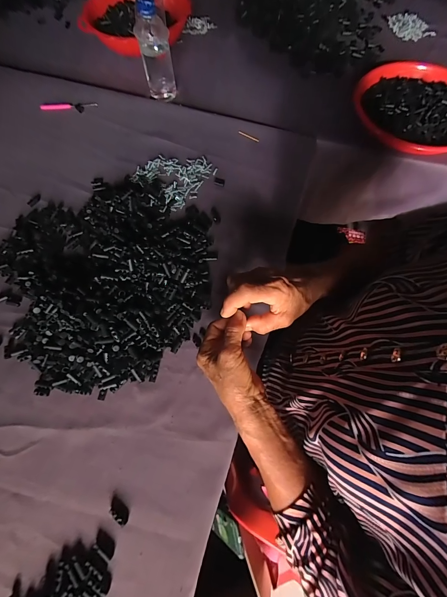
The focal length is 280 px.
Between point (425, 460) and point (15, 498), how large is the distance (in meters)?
0.437

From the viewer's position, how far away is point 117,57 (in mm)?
627

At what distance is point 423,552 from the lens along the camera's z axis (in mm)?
183

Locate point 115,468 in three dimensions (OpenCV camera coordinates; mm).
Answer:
(-134, 208, 363)

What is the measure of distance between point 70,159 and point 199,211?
0.897ft

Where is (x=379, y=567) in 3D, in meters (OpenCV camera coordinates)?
(0.124, 0.212, 0.247)

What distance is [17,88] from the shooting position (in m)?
0.559

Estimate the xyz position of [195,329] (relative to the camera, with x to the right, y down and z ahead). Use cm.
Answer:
(-4.2, 4.3, 41.6)

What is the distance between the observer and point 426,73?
1.890ft

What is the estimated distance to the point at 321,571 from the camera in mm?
279

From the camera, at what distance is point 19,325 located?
41.1 cm

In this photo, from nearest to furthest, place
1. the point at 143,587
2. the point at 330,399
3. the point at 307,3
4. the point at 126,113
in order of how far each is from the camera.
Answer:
the point at 330,399, the point at 143,587, the point at 126,113, the point at 307,3

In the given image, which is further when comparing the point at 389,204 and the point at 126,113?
the point at 389,204

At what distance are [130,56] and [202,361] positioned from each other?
28.07 inches

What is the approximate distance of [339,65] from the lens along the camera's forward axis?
616 millimetres

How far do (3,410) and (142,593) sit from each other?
0.272 metres

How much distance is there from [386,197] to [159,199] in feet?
1.752

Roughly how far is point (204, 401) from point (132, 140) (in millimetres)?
500

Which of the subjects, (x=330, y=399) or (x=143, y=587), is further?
(x=143, y=587)

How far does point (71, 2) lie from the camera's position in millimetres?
728

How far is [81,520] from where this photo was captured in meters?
0.348

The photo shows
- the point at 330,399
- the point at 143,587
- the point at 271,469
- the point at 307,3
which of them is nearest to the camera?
the point at 330,399

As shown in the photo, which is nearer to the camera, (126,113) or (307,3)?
(126,113)
